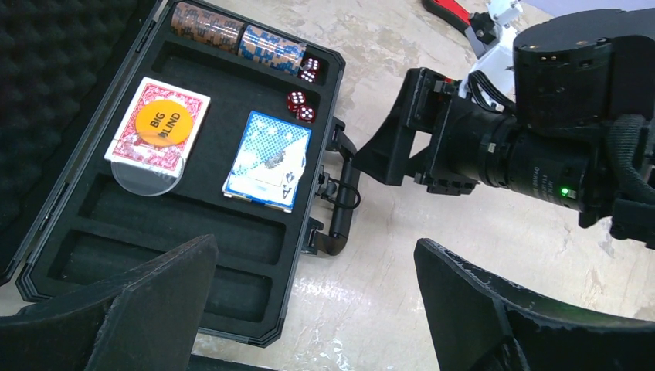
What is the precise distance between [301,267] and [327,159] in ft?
0.43

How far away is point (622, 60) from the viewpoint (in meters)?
0.16

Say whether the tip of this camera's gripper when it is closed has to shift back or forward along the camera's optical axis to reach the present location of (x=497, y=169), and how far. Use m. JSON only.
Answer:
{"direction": "forward", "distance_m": 0.094}

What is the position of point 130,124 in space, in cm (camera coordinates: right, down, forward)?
(-18.4, -5.7, 30.2)

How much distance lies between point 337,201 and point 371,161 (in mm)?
72

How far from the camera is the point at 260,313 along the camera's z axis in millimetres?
300

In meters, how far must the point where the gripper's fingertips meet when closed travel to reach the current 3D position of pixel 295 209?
0.18

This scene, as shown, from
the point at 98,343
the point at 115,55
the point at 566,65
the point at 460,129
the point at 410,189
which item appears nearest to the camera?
the point at 98,343

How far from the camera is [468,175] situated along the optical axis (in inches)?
10.72

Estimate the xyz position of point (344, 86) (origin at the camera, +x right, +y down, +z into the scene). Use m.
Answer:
(0.018, -0.137, 0.458)

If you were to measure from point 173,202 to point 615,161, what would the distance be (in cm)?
33.1

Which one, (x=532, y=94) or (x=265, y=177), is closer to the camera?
(x=532, y=94)

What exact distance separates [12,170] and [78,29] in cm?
13.3

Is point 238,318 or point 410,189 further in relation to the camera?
point 410,189

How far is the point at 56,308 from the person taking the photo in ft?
0.23

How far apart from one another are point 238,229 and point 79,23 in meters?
0.23

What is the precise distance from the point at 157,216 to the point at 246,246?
0.08m

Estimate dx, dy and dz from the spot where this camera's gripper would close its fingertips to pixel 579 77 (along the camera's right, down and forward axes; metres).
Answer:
(0.137, -0.082, 0.025)

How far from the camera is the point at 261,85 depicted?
383 millimetres

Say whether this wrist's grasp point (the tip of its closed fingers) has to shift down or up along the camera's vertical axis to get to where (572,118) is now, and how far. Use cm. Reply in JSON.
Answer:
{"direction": "up", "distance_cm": 6.3}

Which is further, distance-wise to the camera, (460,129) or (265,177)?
(265,177)

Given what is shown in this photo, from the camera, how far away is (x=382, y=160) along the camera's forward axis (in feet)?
1.03

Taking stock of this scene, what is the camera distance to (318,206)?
0.39 metres

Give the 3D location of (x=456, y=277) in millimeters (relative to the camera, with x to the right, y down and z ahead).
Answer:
(37, 27, 100)

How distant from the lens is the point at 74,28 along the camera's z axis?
289 millimetres

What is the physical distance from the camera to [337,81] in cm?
39.2

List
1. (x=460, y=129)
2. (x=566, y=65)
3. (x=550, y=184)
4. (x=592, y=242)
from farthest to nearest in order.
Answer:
(x=592, y=242)
(x=460, y=129)
(x=550, y=184)
(x=566, y=65)
